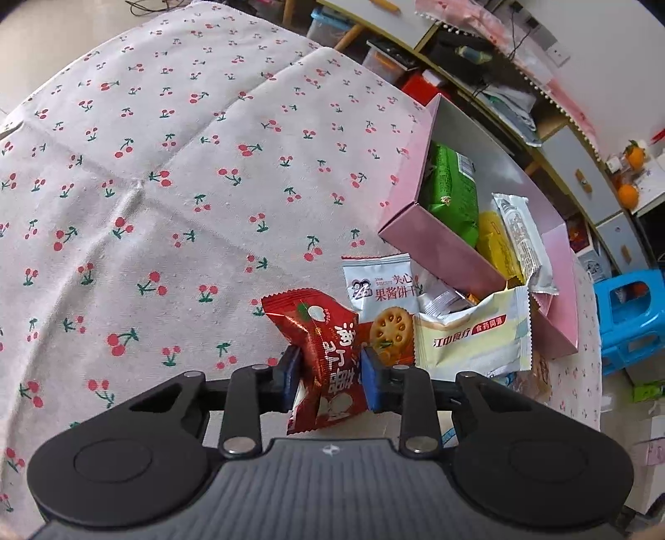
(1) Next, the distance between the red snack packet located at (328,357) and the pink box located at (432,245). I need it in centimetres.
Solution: 11.6 cm
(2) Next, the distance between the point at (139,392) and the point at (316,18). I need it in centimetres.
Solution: 117.7 cm
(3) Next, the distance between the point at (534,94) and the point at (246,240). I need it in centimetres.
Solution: 113.9 cm
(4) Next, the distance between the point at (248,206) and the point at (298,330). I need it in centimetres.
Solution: 9.1 cm
